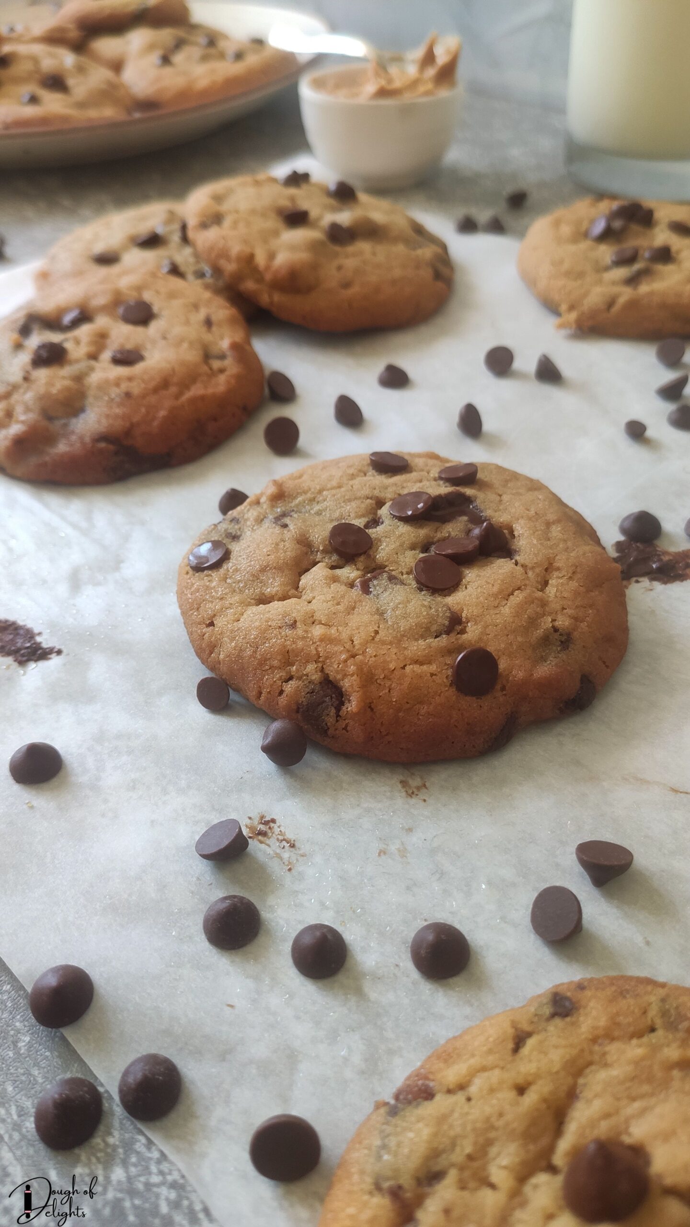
- Hey, how wide's the chocolate chip at (68, 1113)? In meters, please. Roughly is fine. Format: JSON
- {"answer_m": 0.01}
- Is the chocolate chip at (68, 1113) or is the chocolate chip cookie at (407, 606) the farther one from the camera? Format: JSON
- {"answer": "chocolate chip cookie"}
- What would a ruler say the chocolate chip cookie at (407, 606) is, lengthwise? In meters, please. Roughly is fine. Format: JSON
- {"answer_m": 0.09}
